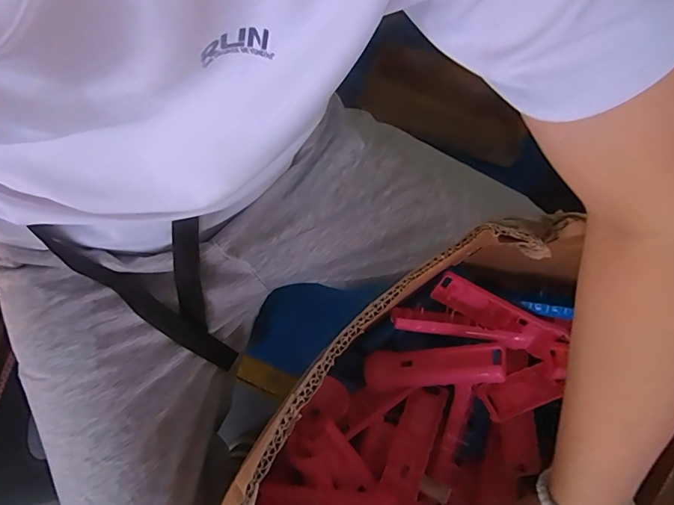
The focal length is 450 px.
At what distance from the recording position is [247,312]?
0.51 meters

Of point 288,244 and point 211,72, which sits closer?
point 211,72

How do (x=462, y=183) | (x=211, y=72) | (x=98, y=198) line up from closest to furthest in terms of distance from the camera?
(x=211, y=72), (x=98, y=198), (x=462, y=183)

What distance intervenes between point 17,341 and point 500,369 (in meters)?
0.48

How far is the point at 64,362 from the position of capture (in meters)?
0.41

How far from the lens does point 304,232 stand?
18.63 inches

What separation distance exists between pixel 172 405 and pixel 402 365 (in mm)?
257

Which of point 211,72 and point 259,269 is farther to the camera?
point 259,269

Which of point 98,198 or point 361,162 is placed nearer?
point 98,198

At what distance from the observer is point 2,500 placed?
52.3cm

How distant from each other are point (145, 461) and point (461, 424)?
33.8 centimetres

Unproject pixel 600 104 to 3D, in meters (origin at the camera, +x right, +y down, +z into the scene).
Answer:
(0.108, -0.061, 0.187)

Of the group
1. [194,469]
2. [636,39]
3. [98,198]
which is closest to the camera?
[636,39]

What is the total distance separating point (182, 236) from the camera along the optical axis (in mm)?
398

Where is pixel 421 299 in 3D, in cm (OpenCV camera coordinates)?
(10.1, 5.7, 53.9)

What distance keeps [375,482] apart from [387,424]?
6.7 centimetres

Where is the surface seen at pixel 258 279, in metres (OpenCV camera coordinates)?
(-0.087, 0.030, 0.490)

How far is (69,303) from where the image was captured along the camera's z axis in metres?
0.41

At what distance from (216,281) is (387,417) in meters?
0.27

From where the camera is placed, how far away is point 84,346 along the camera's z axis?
41.1 centimetres

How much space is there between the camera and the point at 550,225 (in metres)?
0.34

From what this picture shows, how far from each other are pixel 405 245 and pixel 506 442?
26.4 cm

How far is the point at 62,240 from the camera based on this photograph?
1.261 ft
